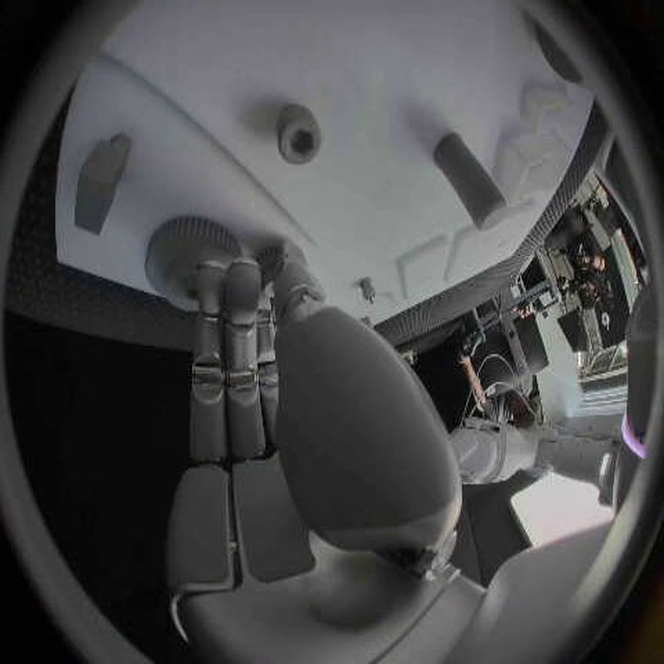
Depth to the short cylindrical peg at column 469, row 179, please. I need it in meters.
I'd estimate 0.051 m.

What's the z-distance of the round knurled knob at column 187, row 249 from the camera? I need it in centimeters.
Looks like 7.6 cm.

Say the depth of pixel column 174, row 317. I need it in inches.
I'd estimate 5.5 in.

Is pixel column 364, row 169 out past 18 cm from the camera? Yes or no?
no

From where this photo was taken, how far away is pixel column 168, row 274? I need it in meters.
I'd estimate 0.081 m.

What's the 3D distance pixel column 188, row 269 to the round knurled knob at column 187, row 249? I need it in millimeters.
It's about 10 mm.

